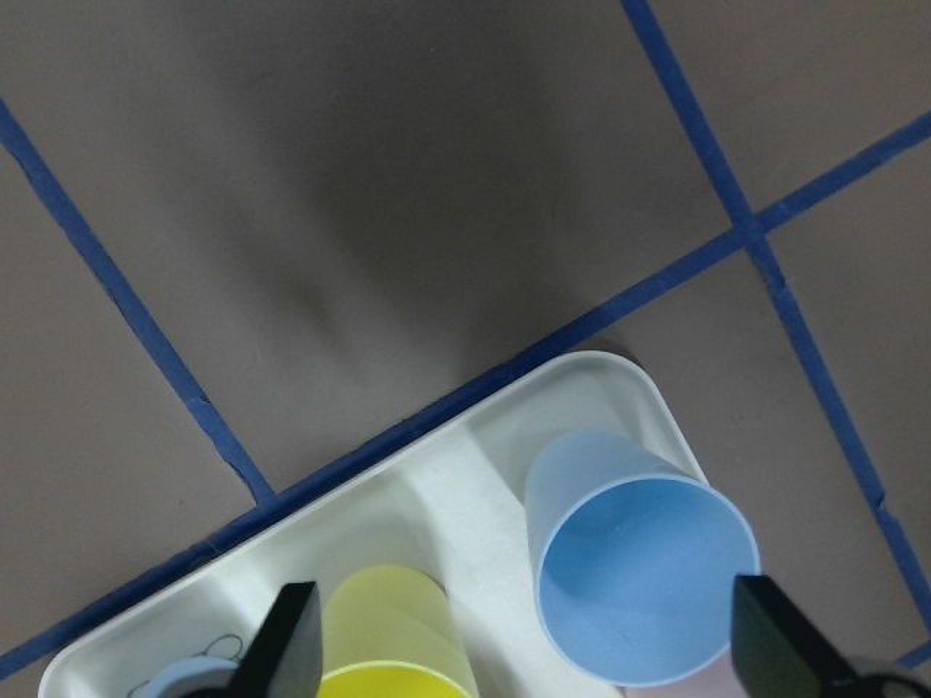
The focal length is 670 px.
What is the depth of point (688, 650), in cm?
23.4
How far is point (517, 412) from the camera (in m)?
0.292
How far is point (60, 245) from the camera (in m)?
0.265
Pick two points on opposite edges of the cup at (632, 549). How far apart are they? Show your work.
Real size ≈ 7.4 cm
Endpoints: (571, 662), (677, 469)
Size in pixels = √((677 − 571)² + (662 − 469)²) = 220 px
